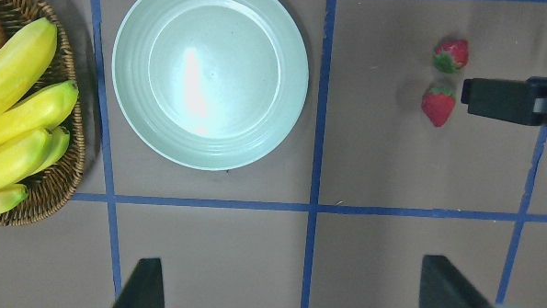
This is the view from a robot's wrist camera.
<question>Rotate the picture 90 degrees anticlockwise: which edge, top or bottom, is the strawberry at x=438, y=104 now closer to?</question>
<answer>Top.</answer>
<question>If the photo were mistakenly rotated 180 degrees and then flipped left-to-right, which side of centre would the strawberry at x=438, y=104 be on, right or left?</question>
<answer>Right.</answer>
